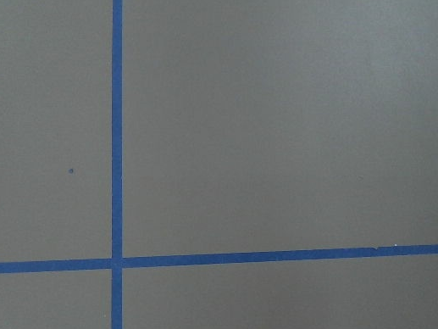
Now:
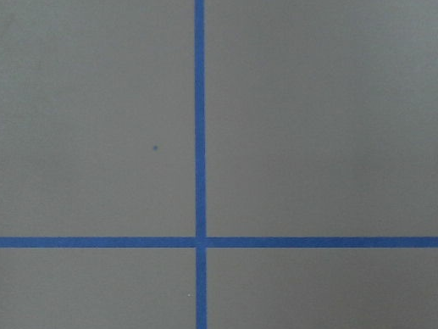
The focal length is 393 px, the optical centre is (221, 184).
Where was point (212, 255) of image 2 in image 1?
[127, 275]
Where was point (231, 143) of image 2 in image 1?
[146, 166]
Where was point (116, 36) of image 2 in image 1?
[28, 57]
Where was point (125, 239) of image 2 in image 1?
[39, 263]
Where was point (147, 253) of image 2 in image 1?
[62, 276]
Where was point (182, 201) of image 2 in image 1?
[97, 223]
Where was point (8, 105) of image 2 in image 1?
out of view
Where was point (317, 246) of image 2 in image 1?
[228, 262]
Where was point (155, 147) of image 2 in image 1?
[69, 170]
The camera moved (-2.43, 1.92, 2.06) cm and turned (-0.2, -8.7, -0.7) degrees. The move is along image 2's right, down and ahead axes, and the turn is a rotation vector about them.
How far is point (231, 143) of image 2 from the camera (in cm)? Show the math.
In image 1: (146, 166)
Lens distortion: small
Corrected for the turn = (146, 166) rotated by (0.2, 8.7, 0.7) degrees = (207, 164)
Disparity in x = 207 - 231 = -24 px
Pixels from centre = 207 - 221 = -14 px
Depth = (focal length * move right - pixels from centre * move ahead) / disparity = (393 * (-2.43) - (-14) * 2.06) / (-24) = (-954.99 - (-28.84)) / (-24) = -926.15 / (-24) = 38.6 cm
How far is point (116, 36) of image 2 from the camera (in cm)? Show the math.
In image 1: (28, 57)
Lens distortion: small
Corrected for the turn = (28, 57) rotated by (0.2, 8.7, 0.7) degrees = (99, 61)
Disparity in y = 61 - 36 = 25 px
Pixels from centre = 61 - 184 = -123 px
Depth = (focal length * move down - pixels from centre * move ahead) / disparity = (393 * 1.92 - (-123) * 2.06) / 25 = (754.56 - (-253.38)) / 25 = 1007.94 / 25 = 40.3 cm
